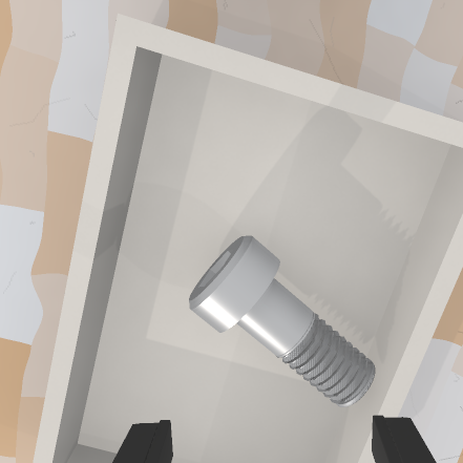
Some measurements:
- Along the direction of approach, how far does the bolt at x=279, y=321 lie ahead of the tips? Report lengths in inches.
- Still 1.3 inches.
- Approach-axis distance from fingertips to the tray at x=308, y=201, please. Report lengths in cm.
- 5.0 centimetres in the pointing direction.
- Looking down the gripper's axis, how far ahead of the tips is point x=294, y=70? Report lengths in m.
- 0.022 metres more.
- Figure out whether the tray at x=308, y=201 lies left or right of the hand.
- That's right.
